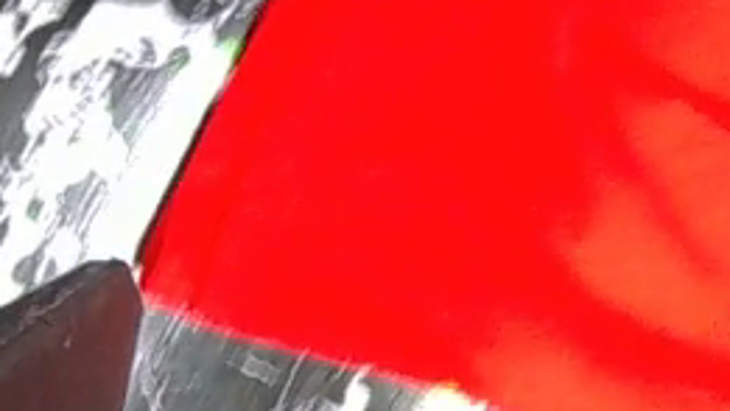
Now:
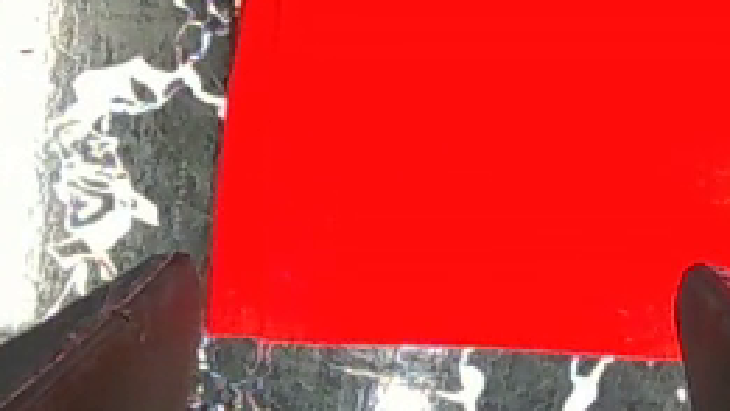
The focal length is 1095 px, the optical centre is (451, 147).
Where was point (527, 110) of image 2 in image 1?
[486, 168]
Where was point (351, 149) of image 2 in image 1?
[323, 159]
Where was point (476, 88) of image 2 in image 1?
[451, 135]
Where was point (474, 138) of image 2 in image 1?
[434, 180]
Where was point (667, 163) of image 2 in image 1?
[583, 247]
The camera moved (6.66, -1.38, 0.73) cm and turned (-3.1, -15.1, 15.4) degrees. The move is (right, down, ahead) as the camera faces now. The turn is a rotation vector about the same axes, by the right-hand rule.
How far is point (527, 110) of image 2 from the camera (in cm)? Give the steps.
In image 1: (486, 168)
Lens distortion: small
With the camera's turn undone = (486, 168) rotated by (3.1, 15.1, -15.4) degrees = (777, 58)
Shift in x = 777 - 527 = 250 px
Pixels from centre = 777 - 451 = 326 px
Depth = (focal length * move right - pixels from centre * move ahead) / shift = (1095 * 6.66 - 326 * 0.73) / 250 = (7292.7 - 237.98) / 250 = 7054.72 / 250 = 28.2 cm
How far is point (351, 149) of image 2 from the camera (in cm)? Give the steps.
In image 1: (323, 159)
Lens distortion: small
With the camera's turn undone = (323, 159) rotated by (3.1, 15.1, -15.4) degrees = (610, 95)
Shift in x = 610 - 351 = 259 px
Pixels from centre = 610 - 451 = 159 px
Depth = (focal length * move right - pixels from centre * move ahead) / shift = (1095 * 6.66 - 159 * 0.73) / 259 = (7292.7 - 116.07) / 259 = 7176.63 / 259 = 27.7 cm
